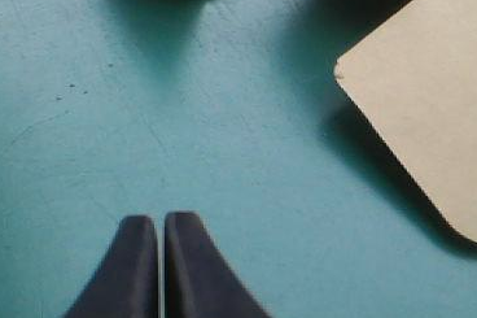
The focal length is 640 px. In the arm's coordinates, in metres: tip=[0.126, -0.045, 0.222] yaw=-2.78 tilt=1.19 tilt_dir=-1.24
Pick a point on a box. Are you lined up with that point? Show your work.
Box: at (469, 86)
Going straight down, the gripper lands: below the image
Offset right in the image: about 0.208 m
Offset up in the image: about 0.228 m
Image right, in the arm's axes = (cos(yaw), sin(yaw)) = (cos(-2.78), sin(-2.78)) = (-0.935, -0.354)
Image up, in the arm's axes = (-sin(yaw), cos(yaw)) = (0.354, -0.935)
Move = offset right * image right + offset up * image up = 0.208 * (-0.935, -0.354) + 0.228 * (0.354, -0.935) = (-0.114, -0.287) m
Target = tip + move = (0.126, -0.045) + (-0.114, -0.287) = (0.012, -0.332) m
Distance to move = sqrt((-0.114)^2 + (-0.287)^2) = 0.309 m
Lined up (within 0.02 m)? 0.309 >= 0.02, so no
